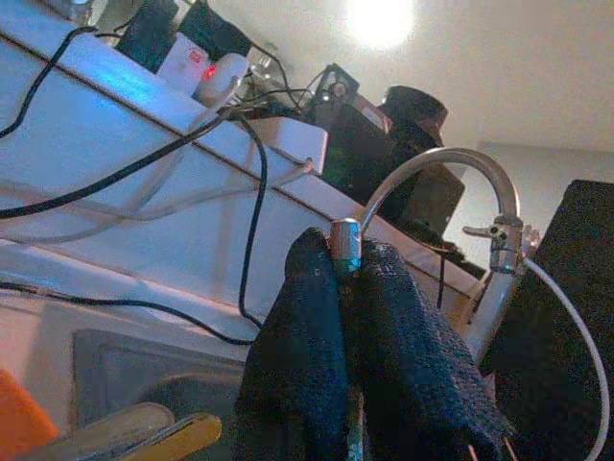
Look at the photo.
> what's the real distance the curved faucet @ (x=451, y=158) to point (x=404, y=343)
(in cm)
42.4 centimetres
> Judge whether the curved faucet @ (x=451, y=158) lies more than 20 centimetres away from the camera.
yes
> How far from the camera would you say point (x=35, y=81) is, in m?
0.313 metres
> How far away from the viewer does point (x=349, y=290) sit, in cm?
8.4 centimetres
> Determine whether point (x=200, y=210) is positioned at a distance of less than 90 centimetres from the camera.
yes
